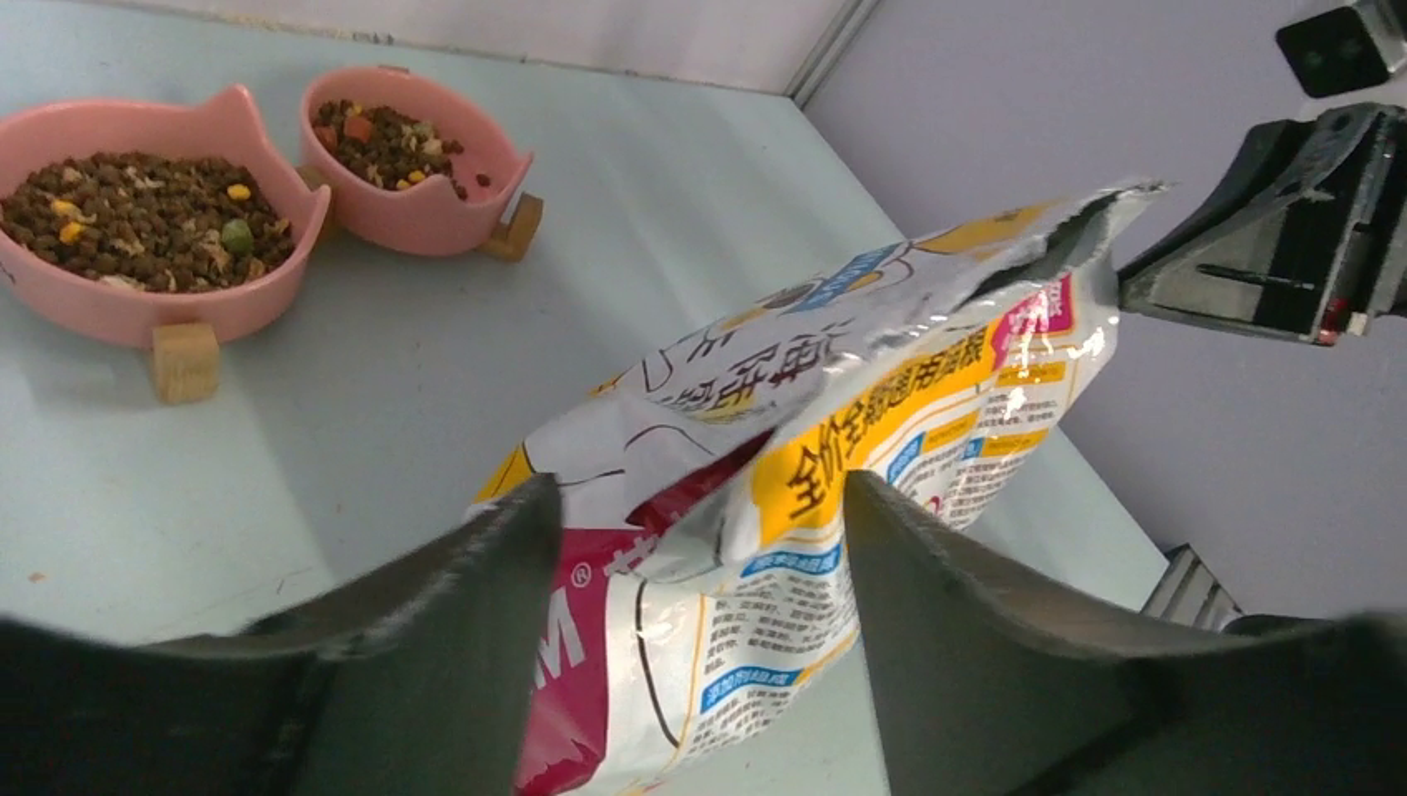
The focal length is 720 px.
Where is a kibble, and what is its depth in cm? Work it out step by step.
Position in the image: (394, 150)
Edges: (316, 137), (451, 158)
Size in pixels = √((451 - 316)² + (158 - 137)²) = 137 px
True size ≈ 8.2 cm
Depth = focal length · true size / size in pixels = 720 · 8.2 / 137 = 43.1 cm
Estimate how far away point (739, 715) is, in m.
0.232
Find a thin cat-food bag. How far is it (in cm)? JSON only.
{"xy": [901, 402], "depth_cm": 22.8}
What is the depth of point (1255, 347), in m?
0.697
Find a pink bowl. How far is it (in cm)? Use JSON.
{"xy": [417, 219], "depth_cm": 41.1}
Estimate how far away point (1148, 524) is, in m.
0.801
